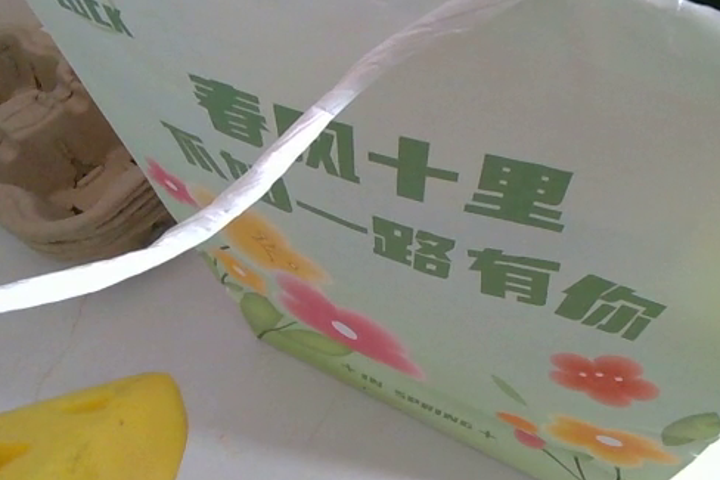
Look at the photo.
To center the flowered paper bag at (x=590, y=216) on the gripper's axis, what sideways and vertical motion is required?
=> Right: 2.4 cm; up: 2.4 cm
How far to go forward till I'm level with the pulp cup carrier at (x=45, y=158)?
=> 24.6 cm
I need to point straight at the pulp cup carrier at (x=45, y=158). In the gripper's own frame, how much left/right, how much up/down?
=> Left: 24.2 cm; down: 6.3 cm
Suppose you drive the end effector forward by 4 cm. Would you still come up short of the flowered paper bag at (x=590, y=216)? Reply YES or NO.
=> NO
